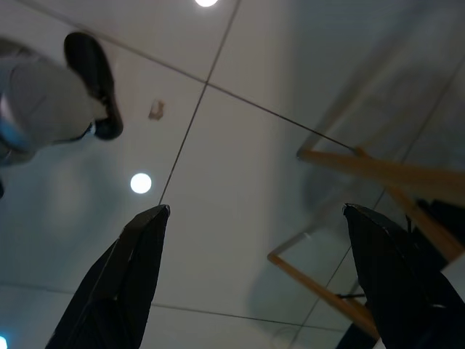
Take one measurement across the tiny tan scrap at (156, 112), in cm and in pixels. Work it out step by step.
Physical size: about 4.3 cm
Endpoints: (154, 119), (160, 100)
Size in the image = sqrt((160 - 154)^2 + (119 - 100)^2) = 20 px
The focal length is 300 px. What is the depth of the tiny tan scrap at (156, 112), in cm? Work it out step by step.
Distance = focal length * physical size / size in the image = 300 * 4.3 / 20 = 64.5 cm
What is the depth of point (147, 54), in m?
0.59
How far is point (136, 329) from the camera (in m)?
0.08
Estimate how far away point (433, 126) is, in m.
0.87
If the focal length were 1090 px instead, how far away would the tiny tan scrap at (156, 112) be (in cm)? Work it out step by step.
Distance = focal length * physical size / size in the image = 1090 * 4.3 / 20 = 234.3 cm
